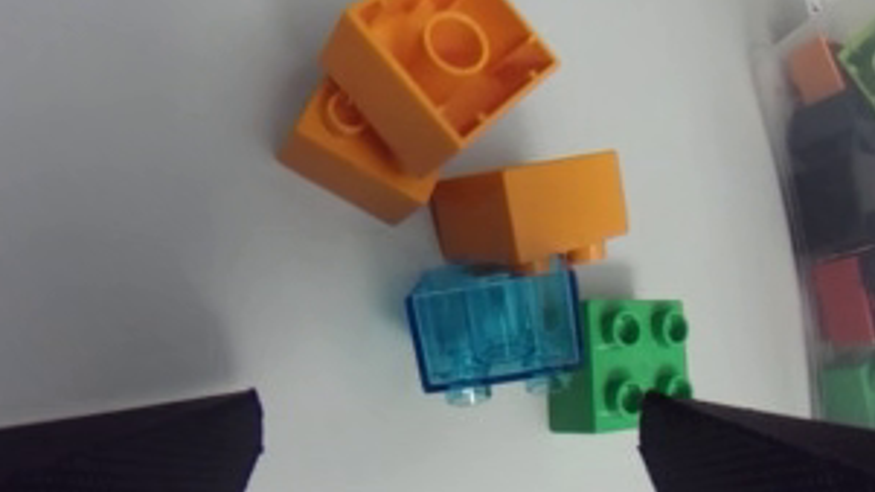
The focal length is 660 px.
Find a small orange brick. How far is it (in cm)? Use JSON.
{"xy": [530, 208], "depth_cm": 13.2}
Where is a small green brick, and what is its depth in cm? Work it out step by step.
Pixel: (623, 365)
Endpoints: (619, 301), (619, 432)
Size in the image = 432 - 301 = 131 px
True size ≈ 3.1 cm
Depth = focal length * true size / size in the image = 660 * 3.1 / 131 = 15.6 cm
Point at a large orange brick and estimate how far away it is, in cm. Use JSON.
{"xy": [431, 62], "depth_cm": 11.5}
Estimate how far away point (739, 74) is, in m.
0.230
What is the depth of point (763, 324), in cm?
20.5
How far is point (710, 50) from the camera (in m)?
0.224
